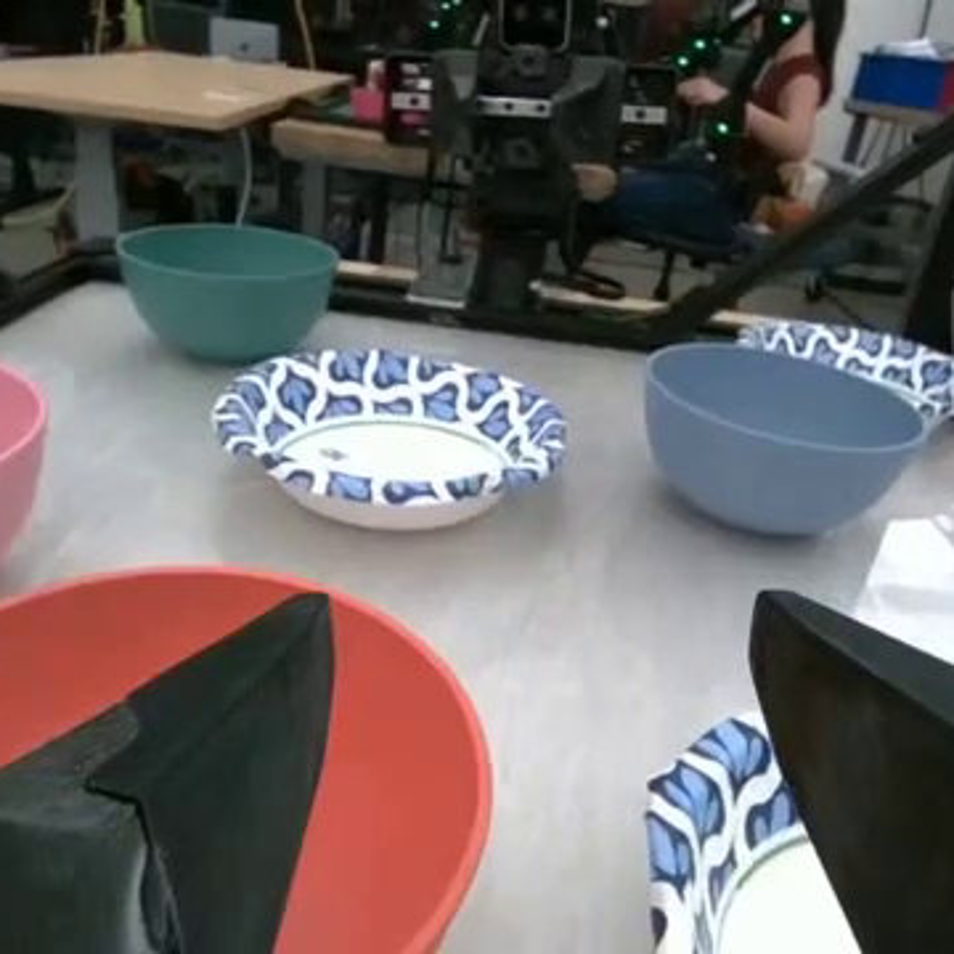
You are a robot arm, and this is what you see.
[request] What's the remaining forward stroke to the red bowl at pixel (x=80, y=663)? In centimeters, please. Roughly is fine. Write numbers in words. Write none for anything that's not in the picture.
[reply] Eleven centimetres
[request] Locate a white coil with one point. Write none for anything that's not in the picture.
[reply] none
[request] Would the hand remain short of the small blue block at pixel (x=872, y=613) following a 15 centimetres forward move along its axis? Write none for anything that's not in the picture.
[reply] none
